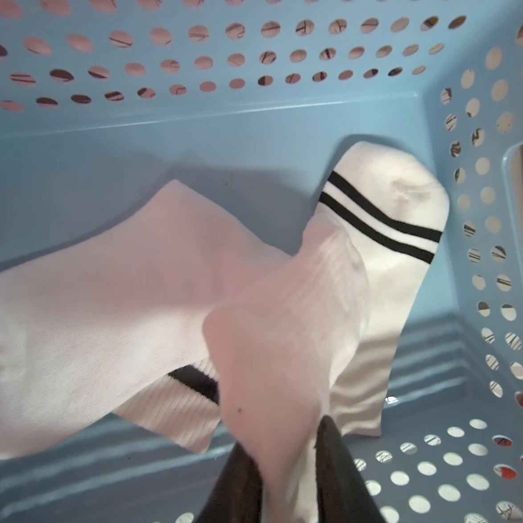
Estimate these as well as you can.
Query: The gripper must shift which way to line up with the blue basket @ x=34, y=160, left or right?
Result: Looks like left.
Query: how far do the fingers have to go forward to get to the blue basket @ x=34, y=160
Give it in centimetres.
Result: Around 9.9 cm to go.
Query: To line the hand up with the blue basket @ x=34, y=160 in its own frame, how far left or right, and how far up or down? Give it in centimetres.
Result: Move the gripper 13.3 cm to the left and 6.2 cm up.
